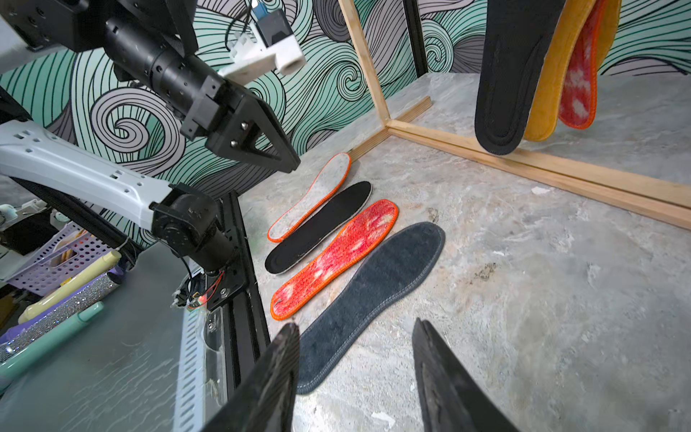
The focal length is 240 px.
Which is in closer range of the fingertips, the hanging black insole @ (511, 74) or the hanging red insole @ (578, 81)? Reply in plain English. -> It's the hanging black insole.
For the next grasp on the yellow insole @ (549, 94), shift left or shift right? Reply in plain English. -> From what I can see, right.
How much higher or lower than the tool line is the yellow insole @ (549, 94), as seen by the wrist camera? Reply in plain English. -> Looks like 7.7 centimetres up.
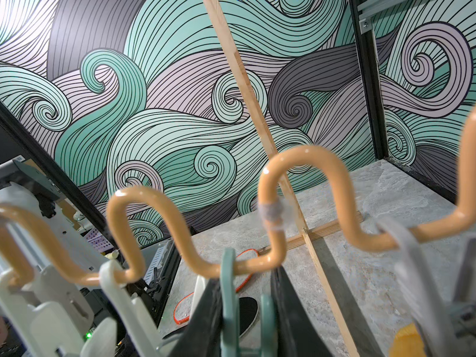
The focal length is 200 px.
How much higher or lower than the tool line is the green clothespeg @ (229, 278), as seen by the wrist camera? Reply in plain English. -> Looks like 2.0 centimetres up.
